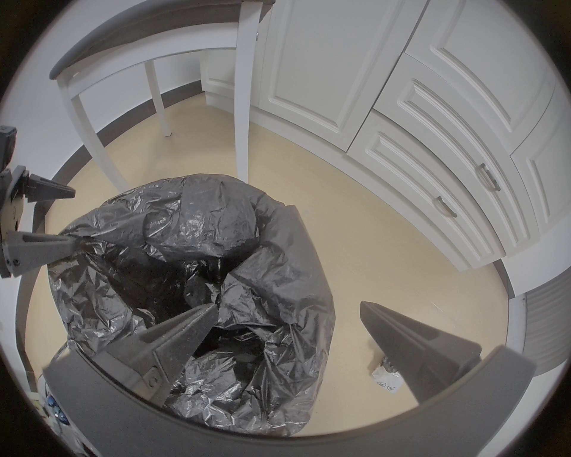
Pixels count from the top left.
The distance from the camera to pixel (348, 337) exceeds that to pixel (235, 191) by 19 centimetres.
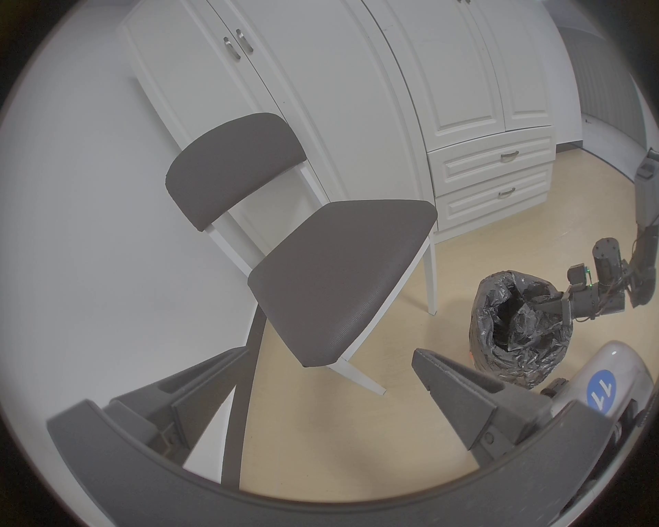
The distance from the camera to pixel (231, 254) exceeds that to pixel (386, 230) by 12 centimetres.
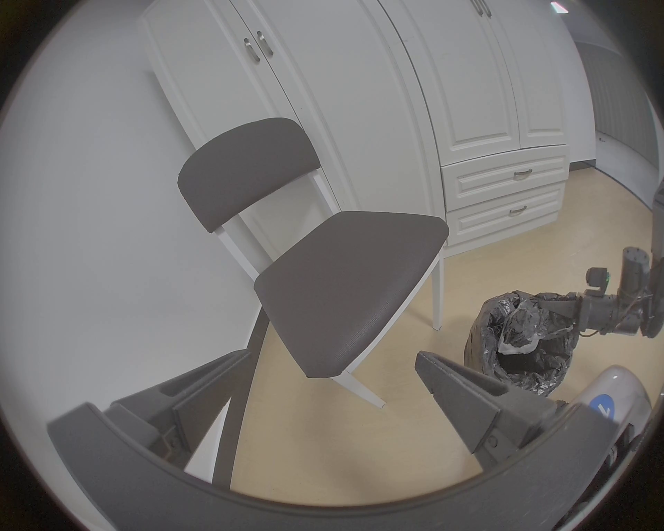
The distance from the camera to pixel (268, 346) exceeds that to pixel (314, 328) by 58 centimetres.
